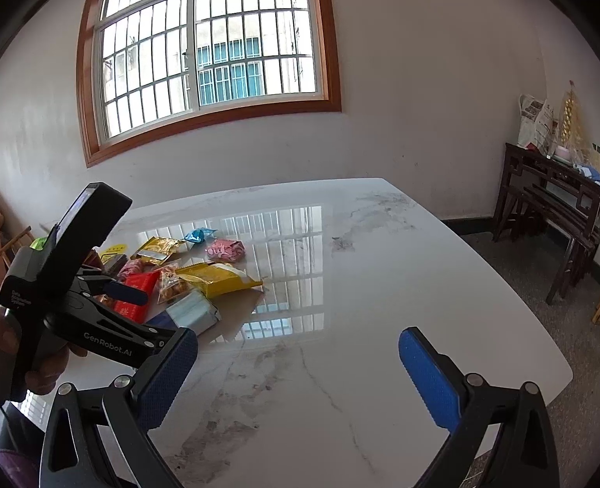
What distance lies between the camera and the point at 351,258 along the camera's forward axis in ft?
1.058

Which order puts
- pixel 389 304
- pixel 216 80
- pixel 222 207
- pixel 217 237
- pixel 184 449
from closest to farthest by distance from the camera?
pixel 184 449 → pixel 389 304 → pixel 217 237 → pixel 222 207 → pixel 216 80

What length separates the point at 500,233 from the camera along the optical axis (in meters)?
1.432

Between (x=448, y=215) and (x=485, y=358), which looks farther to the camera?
(x=448, y=215)

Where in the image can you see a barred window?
(209, 60)

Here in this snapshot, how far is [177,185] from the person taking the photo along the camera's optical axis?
1.170 meters

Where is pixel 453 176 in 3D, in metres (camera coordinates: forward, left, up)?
(1.355, -1.047, 0.481)

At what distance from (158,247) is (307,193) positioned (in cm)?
36.9

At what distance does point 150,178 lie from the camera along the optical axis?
1.121m

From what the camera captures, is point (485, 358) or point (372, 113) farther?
point (372, 113)

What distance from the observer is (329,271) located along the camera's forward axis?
0.984 ft

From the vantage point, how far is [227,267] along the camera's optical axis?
0.909 ft

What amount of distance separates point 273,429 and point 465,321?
216mm

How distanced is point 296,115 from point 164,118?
31.65 inches

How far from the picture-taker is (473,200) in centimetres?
146.6

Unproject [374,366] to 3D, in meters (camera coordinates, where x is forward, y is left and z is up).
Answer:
(0.176, -0.063, -0.102)

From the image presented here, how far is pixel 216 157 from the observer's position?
1.144 m

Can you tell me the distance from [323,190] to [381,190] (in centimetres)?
15.1
